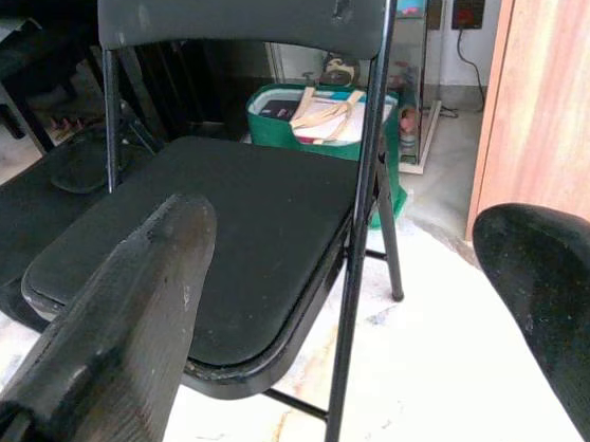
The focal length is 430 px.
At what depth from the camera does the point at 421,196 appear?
43.10 inches

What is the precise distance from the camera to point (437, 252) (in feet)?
3.160

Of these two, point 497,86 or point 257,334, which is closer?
point 257,334

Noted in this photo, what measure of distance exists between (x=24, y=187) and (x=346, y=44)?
0.879 meters

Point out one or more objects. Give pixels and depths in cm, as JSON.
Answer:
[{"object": "chair seat", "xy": [266, 237], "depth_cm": 53.5}]

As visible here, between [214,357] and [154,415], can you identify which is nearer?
[154,415]

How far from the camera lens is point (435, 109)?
1.262 meters

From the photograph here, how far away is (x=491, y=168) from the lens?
855mm

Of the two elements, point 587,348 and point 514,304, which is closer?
point 587,348

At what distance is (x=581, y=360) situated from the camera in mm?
73

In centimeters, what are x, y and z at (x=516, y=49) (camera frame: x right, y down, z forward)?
(36.8, -28.6, 69.9)

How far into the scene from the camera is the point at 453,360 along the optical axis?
2.626 feet

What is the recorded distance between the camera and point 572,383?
0.075 metres

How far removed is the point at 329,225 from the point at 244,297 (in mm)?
145

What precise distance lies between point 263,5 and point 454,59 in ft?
3.042

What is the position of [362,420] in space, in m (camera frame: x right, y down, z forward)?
(0.117, 0.347, 0.749)

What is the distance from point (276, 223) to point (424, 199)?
642 mm

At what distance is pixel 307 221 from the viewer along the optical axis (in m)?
0.549
